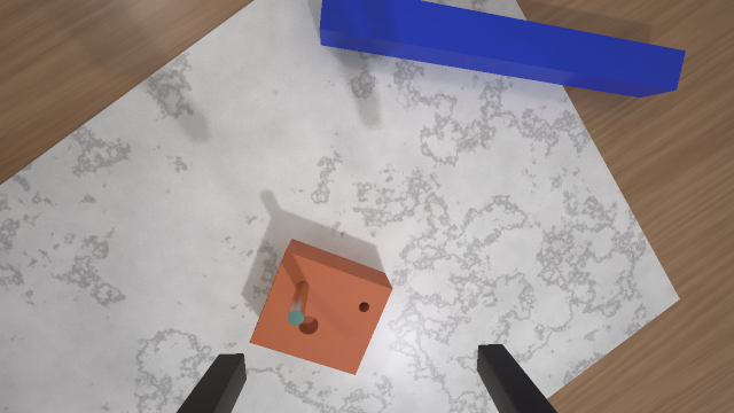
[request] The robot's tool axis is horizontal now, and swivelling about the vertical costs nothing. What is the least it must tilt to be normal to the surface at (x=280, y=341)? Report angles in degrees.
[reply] about 90°
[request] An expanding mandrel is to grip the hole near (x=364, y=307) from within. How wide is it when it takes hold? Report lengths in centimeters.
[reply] about 0.6 cm
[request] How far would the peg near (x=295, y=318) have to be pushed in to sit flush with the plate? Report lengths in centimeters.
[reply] about 3.7 cm
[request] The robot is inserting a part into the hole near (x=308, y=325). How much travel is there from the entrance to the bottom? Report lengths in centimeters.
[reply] about 0.6 cm
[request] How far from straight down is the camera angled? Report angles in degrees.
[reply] about 10°
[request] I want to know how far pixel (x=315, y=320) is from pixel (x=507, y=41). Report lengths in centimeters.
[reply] about 20.2 cm
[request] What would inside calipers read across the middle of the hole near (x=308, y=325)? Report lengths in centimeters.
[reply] about 1.2 cm
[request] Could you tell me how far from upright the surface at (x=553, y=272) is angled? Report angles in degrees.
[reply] about 90°
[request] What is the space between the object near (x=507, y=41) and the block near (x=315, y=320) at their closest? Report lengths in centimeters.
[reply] about 12.4 cm
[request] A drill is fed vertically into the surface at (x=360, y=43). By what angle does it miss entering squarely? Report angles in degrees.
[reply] about 90°
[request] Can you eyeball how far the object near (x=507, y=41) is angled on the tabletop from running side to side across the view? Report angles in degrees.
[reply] about 7°
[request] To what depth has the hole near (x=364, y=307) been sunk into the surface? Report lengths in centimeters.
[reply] about 1.1 cm
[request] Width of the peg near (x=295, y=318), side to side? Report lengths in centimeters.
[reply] about 0.8 cm
